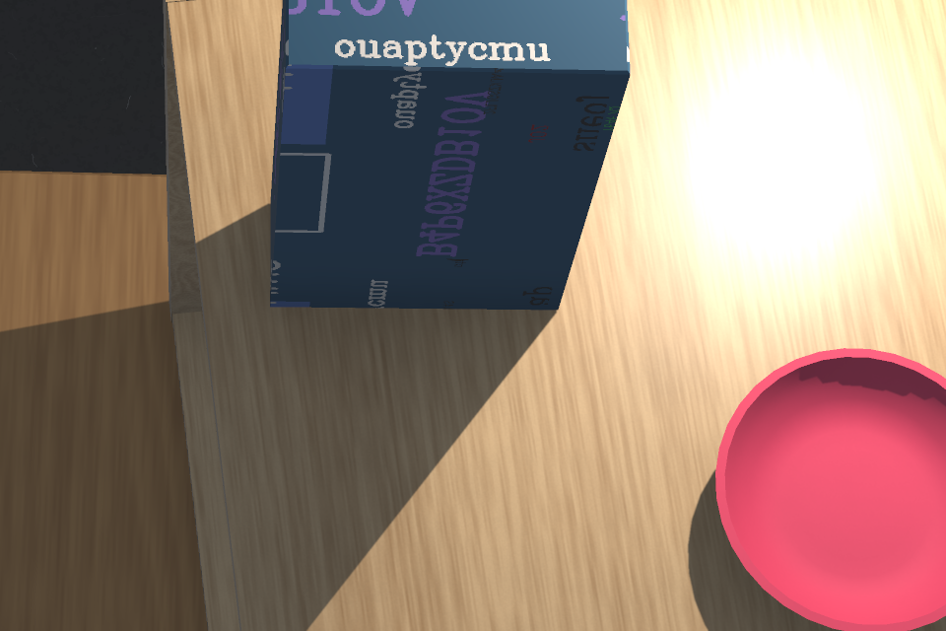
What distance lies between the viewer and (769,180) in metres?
1.00

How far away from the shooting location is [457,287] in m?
0.96

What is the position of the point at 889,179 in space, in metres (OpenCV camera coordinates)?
(0.140, -0.045, 1.006)

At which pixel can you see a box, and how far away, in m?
[439,149], 0.858 m

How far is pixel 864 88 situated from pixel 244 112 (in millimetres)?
210

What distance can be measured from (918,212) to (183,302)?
375 mm

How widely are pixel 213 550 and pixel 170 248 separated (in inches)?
5.03

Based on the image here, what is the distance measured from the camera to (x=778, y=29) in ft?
3.36

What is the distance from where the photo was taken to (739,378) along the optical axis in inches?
38.37

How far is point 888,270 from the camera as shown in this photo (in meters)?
0.99

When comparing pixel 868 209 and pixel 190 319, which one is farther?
pixel 190 319

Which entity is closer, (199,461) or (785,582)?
(785,582)

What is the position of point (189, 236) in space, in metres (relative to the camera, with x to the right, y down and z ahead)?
(-0.113, -0.032, 1.195)

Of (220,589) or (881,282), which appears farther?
(220,589)

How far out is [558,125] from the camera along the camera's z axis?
0.84 metres

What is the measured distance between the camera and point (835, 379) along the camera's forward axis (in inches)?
37.95

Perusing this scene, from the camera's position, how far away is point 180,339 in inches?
49.87
